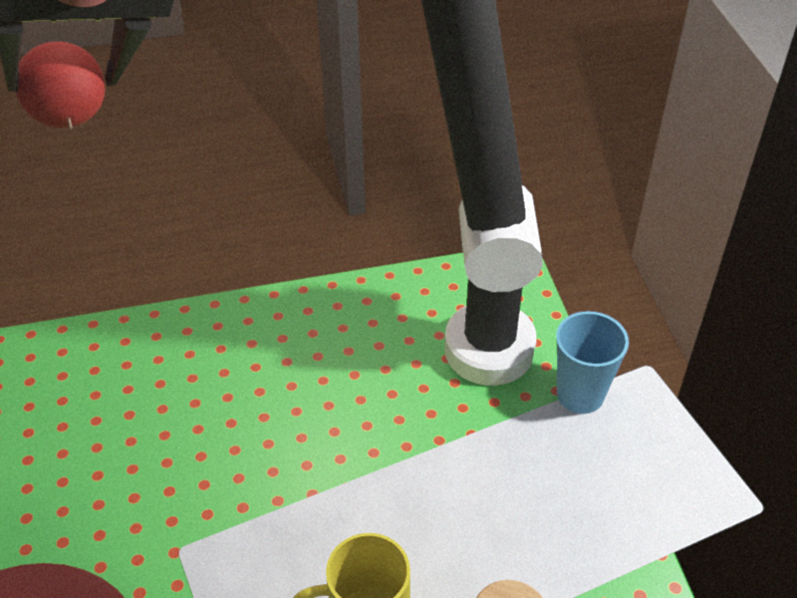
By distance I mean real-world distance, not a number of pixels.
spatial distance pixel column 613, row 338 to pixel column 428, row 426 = 0.217 meters
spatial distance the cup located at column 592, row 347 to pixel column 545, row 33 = 2.170 meters
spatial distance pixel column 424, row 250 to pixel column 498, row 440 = 1.408 meters
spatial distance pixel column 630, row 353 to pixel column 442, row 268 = 1.100 meters
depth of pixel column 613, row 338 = 1.090 meters
